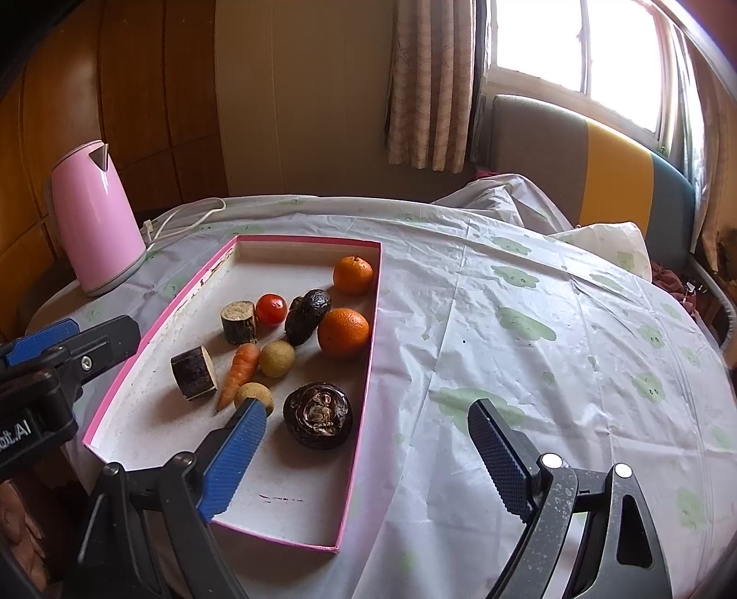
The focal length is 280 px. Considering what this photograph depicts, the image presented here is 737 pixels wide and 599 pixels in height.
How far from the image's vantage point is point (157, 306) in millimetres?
267

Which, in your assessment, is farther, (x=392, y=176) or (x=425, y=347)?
(x=392, y=176)

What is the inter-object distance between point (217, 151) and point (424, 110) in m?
1.254

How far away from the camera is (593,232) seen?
49.1 cm

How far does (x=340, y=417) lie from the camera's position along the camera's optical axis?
0.161m

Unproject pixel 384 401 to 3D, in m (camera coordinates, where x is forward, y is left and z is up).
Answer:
(0.195, -0.013, -0.056)

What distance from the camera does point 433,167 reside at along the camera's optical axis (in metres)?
0.953

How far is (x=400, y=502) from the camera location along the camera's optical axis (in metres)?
0.138

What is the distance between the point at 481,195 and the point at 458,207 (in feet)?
0.248

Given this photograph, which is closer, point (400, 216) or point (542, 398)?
point (542, 398)

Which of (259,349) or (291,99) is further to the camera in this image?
(291,99)

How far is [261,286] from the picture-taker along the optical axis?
292mm

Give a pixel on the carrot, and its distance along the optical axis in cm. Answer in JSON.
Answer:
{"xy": [240, 371], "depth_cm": 18.9}

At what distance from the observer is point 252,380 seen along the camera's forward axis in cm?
20.0

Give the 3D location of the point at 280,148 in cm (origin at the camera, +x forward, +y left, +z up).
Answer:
(127.5, 46.3, 93.9)

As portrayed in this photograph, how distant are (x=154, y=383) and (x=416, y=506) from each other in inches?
8.68

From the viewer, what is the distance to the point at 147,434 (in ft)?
0.498

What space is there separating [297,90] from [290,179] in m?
0.519

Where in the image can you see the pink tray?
[364,364]
